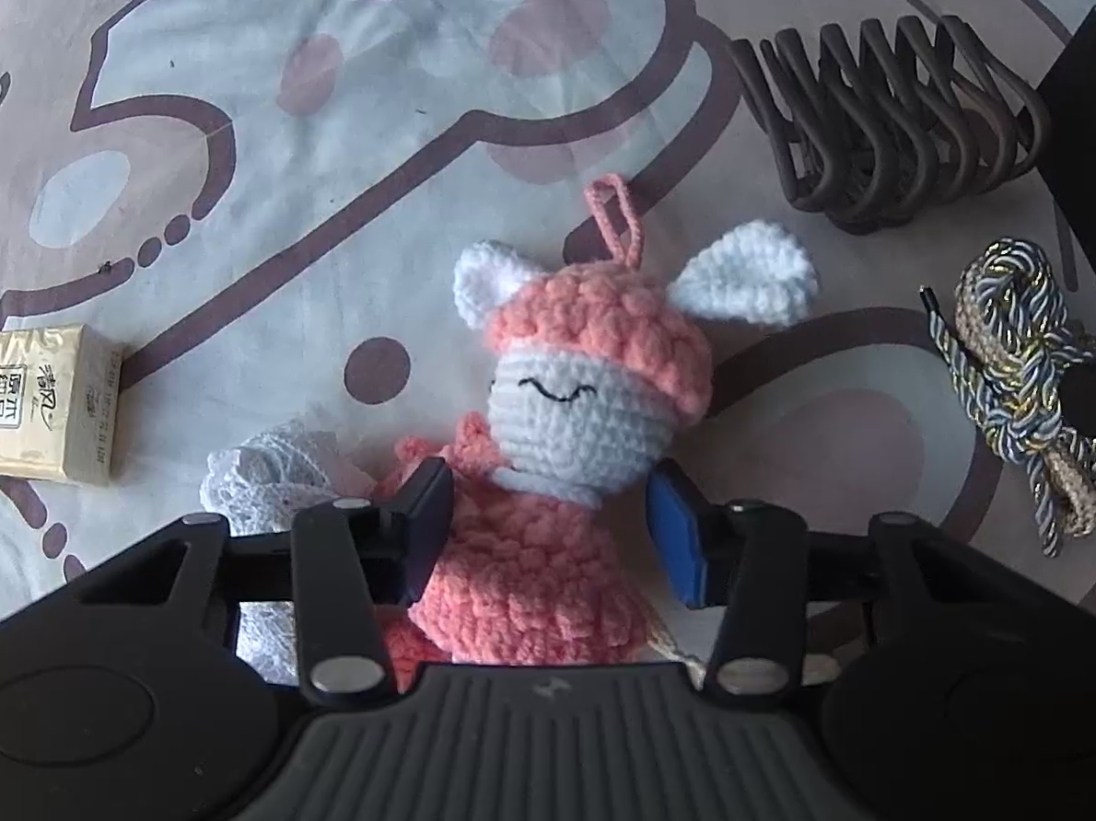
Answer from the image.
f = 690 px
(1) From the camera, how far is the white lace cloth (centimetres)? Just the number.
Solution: 15.8
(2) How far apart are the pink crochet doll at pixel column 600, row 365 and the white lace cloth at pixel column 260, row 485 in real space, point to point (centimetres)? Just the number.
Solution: 8.9
